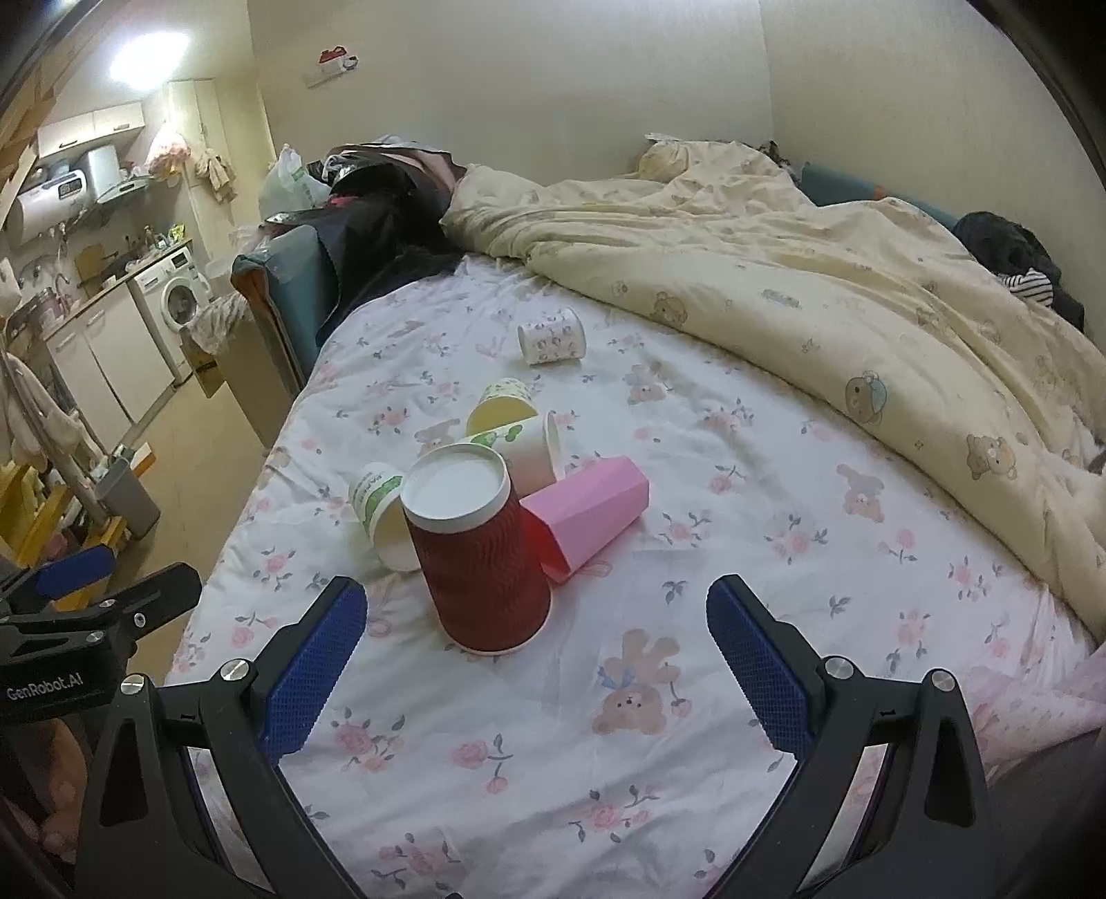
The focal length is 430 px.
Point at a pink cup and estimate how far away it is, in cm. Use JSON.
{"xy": [570, 519], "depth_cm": 27.5}
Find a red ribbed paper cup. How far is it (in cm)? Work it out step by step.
Position in the image: (485, 579)
Endpoints: (422, 568), (523, 531)
Apparent span = √((523 - 422)² + (568 - 531)²) = 108 px
True span ≈ 6.0 cm
Depth = focal length · true span / apparent span = 430 · 6.0 / 108 = 23.9 cm
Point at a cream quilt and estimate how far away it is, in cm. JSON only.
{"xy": [862, 304], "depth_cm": 43.3}
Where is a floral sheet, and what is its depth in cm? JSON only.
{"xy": [447, 769], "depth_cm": 20.2}
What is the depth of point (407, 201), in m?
0.994
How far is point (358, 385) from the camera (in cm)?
52.3
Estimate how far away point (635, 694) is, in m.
0.229
